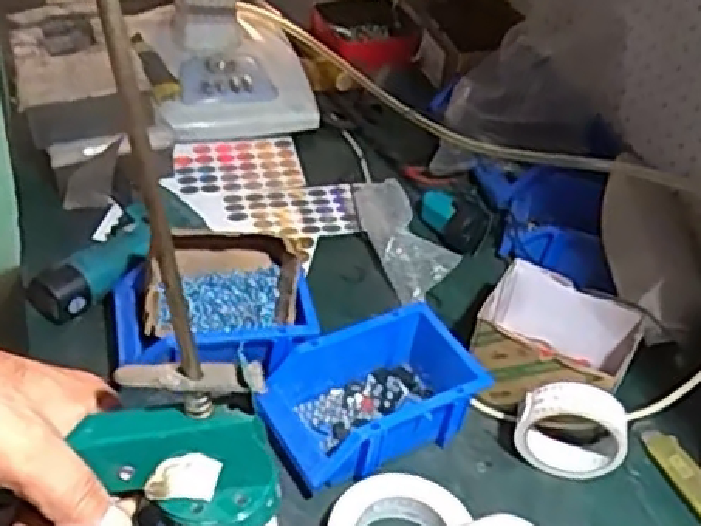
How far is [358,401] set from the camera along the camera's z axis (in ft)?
2.703

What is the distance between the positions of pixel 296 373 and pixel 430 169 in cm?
41.6

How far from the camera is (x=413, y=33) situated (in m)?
1.288

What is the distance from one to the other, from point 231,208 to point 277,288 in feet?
0.741

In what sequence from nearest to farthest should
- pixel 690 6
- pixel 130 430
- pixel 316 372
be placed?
pixel 130 430 < pixel 316 372 < pixel 690 6

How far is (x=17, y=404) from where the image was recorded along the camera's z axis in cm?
34.0

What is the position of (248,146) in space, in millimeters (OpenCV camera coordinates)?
(-130, -149, 1096)

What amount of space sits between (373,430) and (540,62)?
0.604 metres

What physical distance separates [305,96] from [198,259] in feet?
1.334

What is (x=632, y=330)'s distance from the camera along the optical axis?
0.846 metres

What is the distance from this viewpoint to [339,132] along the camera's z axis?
1165 millimetres

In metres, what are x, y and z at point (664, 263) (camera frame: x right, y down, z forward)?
(0.372, 0.001, 1.031)

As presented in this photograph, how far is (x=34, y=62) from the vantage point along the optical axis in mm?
1030

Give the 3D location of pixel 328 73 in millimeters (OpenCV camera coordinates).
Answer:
(-30, -263, 1199)

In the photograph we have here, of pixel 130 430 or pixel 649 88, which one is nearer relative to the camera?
pixel 130 430

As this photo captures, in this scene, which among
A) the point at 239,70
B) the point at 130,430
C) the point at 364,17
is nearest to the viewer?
the point at 130,430

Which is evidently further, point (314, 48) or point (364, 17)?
point (364, 17)

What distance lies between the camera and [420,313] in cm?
81.6

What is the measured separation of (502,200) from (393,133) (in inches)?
7.06

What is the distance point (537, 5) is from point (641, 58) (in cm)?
26.7

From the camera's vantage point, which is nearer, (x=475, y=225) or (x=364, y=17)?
(x=475, y=225)

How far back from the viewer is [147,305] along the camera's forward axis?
0.791 metres

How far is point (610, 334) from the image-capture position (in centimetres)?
86.3
